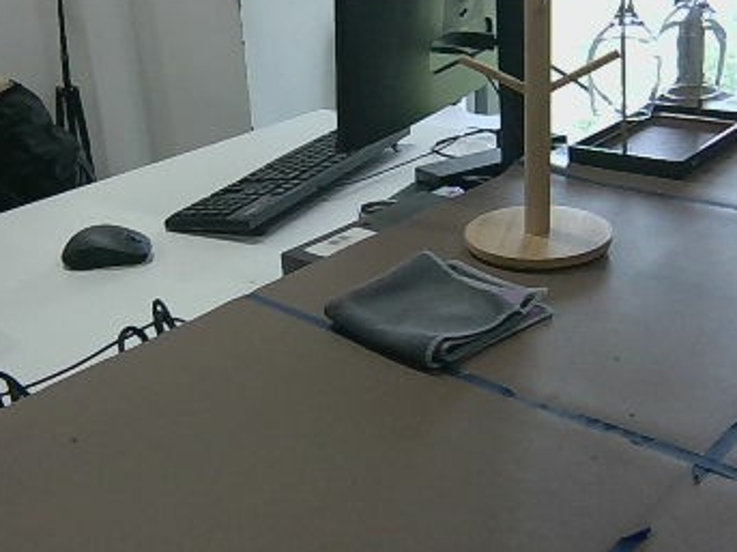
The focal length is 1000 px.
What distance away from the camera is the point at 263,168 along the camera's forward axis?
139.6 centimetres

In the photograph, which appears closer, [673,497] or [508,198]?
[673,497]

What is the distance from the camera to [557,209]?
909mm

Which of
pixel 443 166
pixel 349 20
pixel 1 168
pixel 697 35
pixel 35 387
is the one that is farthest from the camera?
pixel 1 168

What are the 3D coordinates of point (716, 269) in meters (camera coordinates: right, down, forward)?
(0.274, -0.005, 0.799)

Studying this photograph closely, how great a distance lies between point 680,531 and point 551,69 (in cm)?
40.7

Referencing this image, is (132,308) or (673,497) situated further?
(132,308)

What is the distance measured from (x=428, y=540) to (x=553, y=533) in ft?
0.208

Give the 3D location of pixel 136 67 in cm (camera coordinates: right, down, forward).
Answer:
(-60.1, -54.0, 255.8)

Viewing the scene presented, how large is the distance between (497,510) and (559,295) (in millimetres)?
273

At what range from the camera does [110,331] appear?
994 millimetres

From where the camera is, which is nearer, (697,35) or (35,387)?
(35,387)

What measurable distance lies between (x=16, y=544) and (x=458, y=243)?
18.55 inches

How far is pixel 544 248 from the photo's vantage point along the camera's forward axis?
32.81 inches

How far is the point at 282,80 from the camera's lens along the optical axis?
7.706 ft

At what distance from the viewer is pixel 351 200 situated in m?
1.298

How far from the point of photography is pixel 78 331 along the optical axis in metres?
0.996

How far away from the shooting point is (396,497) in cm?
55.1

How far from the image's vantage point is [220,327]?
76.2 cm

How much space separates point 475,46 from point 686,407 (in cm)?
70.0

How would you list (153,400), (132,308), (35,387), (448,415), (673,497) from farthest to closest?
(132,308)
(35,387)
(153,400)
(448,415)
(673,497)

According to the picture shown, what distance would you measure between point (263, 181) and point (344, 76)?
1.202 ft

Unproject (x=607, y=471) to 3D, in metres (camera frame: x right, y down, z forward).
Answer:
(0.132, 0.108, 0.562)
